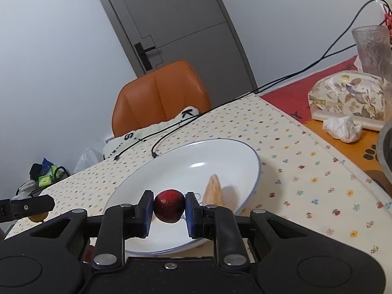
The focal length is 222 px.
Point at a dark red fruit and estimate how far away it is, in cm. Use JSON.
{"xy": [169, 205], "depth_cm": 12.7}
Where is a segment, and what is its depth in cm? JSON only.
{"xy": [213, 195], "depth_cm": 21.5}
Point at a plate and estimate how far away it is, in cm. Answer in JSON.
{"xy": [188, 167], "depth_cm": 33.4}
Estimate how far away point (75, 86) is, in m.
1.705
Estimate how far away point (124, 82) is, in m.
1.721
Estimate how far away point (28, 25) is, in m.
1.469
